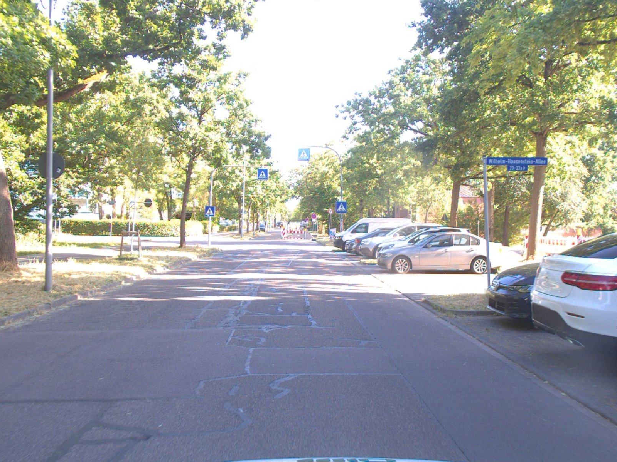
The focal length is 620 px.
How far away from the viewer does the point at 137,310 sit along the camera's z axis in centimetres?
1163

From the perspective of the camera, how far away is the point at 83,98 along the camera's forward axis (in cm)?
1939

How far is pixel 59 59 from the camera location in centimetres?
1216

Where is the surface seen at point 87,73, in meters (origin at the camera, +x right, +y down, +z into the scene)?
(-6.91, -4.69, 19.51)

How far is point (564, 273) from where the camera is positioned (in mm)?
7101

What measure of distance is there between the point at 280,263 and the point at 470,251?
7.95 meters

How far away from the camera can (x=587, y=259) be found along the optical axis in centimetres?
683

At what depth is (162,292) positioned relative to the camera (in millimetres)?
14716

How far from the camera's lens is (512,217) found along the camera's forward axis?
66.1m

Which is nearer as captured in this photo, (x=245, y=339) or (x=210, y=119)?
(x=245, y=339)

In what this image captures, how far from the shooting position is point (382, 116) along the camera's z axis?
33094 mm

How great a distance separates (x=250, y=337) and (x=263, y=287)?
7.18m

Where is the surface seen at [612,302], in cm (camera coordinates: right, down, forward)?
(321, 72, 655)

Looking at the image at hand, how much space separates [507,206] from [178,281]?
5062cm

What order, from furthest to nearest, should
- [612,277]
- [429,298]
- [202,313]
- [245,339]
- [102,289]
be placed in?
[102,289]
[429,298]
[202,313]
[245,339]
[612,277]

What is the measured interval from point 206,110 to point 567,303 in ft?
106

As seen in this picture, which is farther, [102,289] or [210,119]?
[210,119]

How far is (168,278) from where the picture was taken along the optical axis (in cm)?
1866

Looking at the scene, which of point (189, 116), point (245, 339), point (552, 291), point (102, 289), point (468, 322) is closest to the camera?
point (552, 291)

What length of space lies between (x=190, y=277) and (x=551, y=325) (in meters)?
13.8

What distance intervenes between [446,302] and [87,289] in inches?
326

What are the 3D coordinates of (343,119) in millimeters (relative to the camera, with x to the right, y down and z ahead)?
(2015, -6140, 35733)

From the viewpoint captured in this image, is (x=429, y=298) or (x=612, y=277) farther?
(x=429, y=298)
